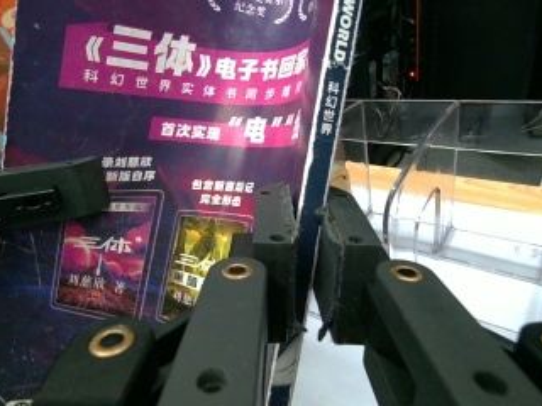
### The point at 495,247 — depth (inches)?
12 inches

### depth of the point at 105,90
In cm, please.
15 centimeters

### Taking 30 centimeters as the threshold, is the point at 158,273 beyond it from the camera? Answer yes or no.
No

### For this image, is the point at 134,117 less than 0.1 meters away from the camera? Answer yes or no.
No

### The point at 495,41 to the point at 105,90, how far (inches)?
65 inches

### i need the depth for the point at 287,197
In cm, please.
10 centimeters

